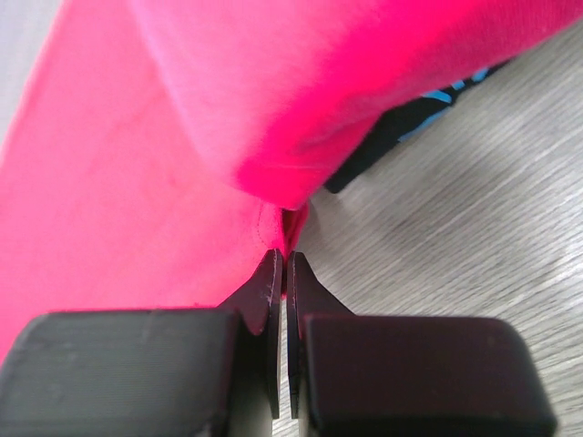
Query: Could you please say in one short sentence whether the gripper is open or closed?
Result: The gripper is closed, with its fingertips together.
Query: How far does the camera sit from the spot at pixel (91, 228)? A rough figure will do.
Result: 26 centimeters
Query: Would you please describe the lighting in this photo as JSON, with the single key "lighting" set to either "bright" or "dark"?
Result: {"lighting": "bright"}
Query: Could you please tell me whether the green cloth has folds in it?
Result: Yes, but it's pinkish-red, not green.
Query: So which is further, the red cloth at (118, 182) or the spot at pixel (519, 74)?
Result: The red cloth at (118, 182)
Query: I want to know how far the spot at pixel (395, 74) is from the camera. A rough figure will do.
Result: 8 centimeters
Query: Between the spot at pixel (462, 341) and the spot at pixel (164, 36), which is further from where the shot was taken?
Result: The spot at pixel (164, 36)
